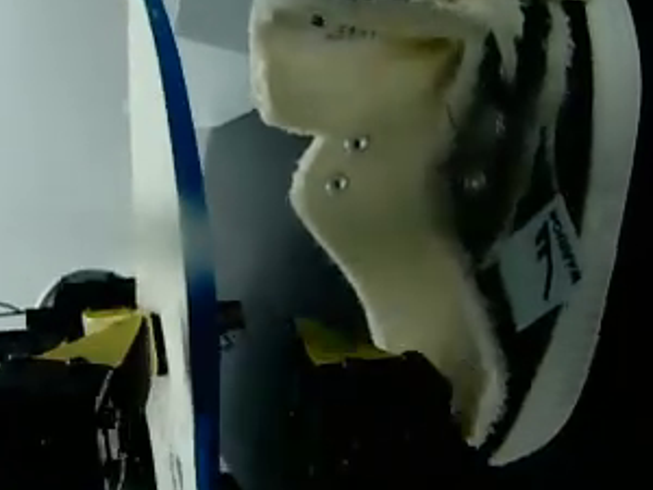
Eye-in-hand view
Please identify which of the point at (421, 162) and the point at (201, 14) is nearest the camera. Reply in plain English.
The point at (421, 162) is nearer the lens.

which is deeper the point at (338, 107) or the point at (479, 99)
Reply in plain English.
The point at (338, 107), it's more distant.

Quick one: depth of the point at (540, 216)? Reply in plain English.
Approximately 137 millimeters.

From this vantage point, how far off is the point at (35, 214)? Reply in plain English.
Looks like 1283 millimeters.

Please determine how far apart the point at (479, 99) and the point at (421, 162) are. Reply in plain English.
Approximately 67 millimeters.

is the camera less than 44 millimeters away from the point at (129, 340)
Answer yes or no.
no

